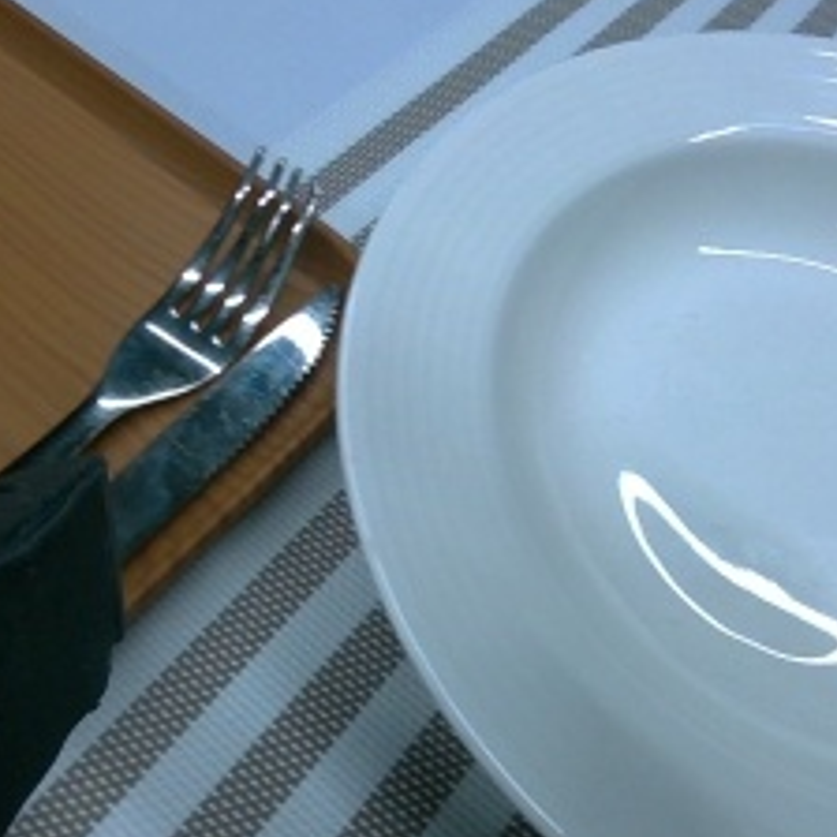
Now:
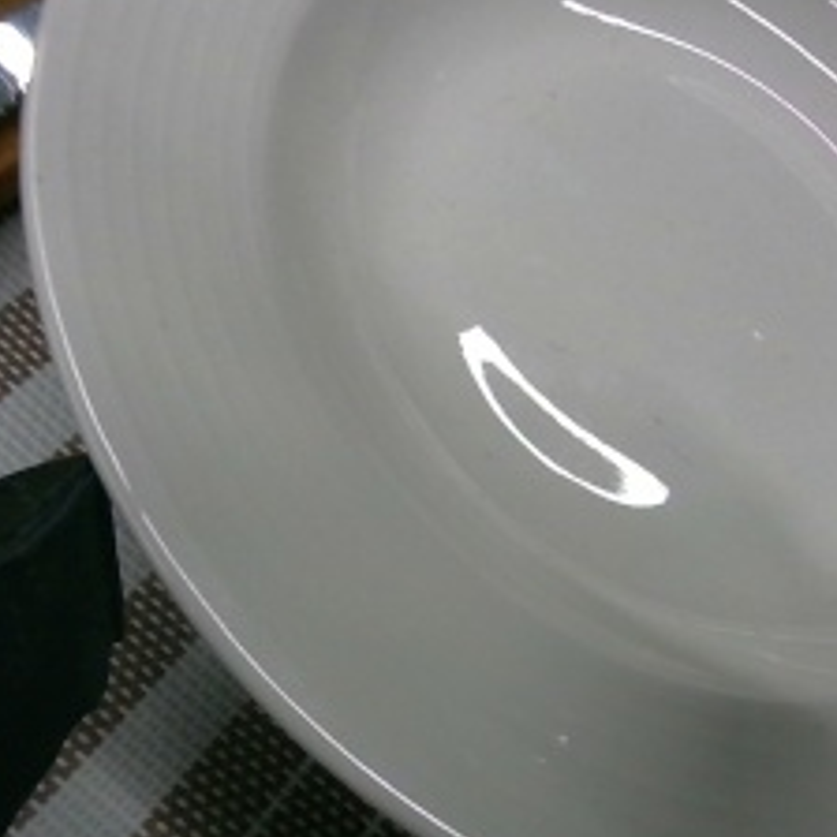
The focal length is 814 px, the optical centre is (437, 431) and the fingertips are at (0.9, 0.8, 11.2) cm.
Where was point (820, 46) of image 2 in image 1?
out of view
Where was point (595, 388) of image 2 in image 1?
[757, 559]
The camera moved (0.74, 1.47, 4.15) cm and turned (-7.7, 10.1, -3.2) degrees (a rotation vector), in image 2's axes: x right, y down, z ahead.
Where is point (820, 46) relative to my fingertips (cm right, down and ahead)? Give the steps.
In image 1: out of view, so can't triangulate
Estimated depth: about 17.0 cm
Right of the camera = (x - centre x) * depth / focal length = (820 - 437) * 17.0 / 814 = 8.0 cm
Down from the camera = (y - centre y) * depth / focal length = (46 - 431) * 17.0 / 814 = -8.0 cm
Offset = (right, down, depth) - fingertips = (8.0, -8.0, 17.0) - (0.9, 0.8, 11.2) = (7.1, -8.8, 5.8) cm
Between the fingers? no
